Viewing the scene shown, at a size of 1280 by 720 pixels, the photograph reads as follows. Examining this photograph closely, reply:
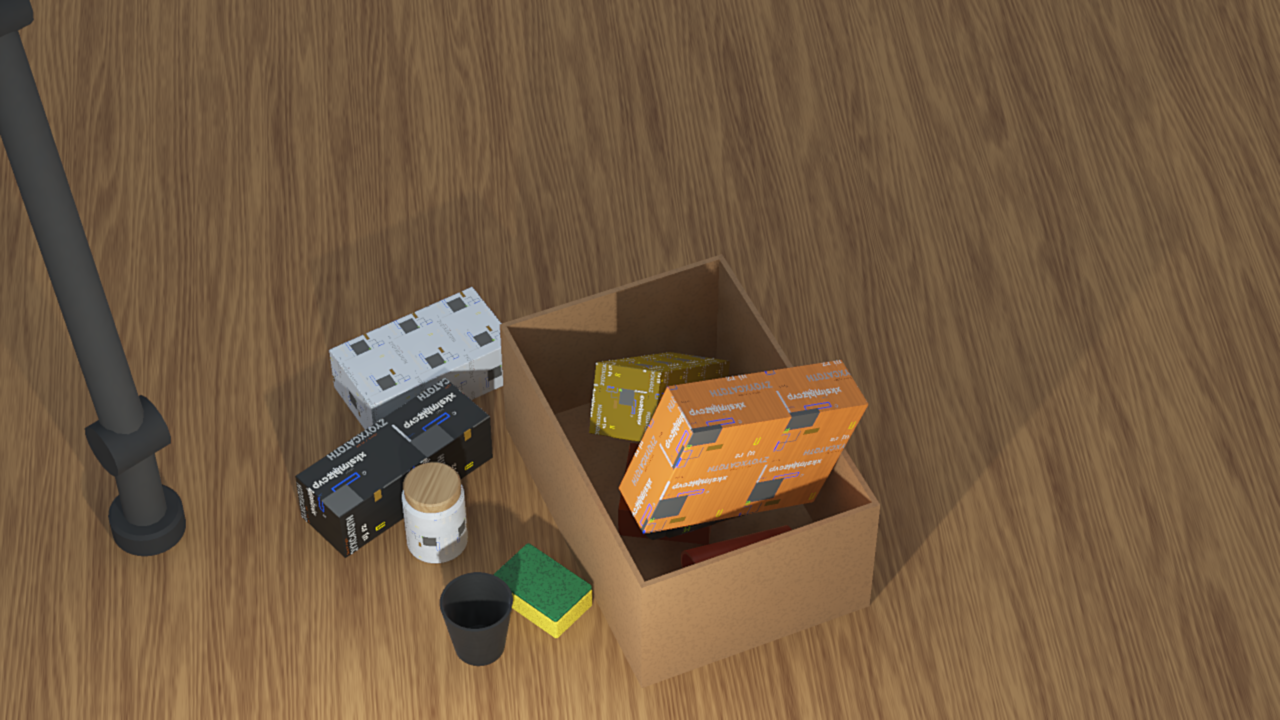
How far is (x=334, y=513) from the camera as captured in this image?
272.1 centimetres

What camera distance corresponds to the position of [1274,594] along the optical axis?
273.4 centimetres

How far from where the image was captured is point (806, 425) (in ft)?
8.43

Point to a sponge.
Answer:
(545,590)

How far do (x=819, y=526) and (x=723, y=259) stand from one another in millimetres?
378

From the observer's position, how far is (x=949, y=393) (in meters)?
2.92

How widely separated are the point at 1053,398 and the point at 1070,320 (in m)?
0.12

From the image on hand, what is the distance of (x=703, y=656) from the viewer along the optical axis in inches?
104.82

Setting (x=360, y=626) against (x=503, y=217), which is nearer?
(x=360, y=626)

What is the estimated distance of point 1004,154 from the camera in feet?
10.43

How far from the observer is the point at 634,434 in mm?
2683

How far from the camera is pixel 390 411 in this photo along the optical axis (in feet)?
9.35

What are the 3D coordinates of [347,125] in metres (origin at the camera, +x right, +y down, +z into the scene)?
(-0.362, -0.290, 3.216)

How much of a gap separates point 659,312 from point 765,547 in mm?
381

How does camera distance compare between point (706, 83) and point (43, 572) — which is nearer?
point (43, 572)

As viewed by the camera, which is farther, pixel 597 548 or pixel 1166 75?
pixel 1166 75

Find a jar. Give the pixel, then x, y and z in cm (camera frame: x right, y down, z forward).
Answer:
[434,513], at (-21.3, 15.9, 270.1)

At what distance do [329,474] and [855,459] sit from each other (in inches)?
22.65

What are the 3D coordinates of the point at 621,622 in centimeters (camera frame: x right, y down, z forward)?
(-1.9, 26.8, 265.3)
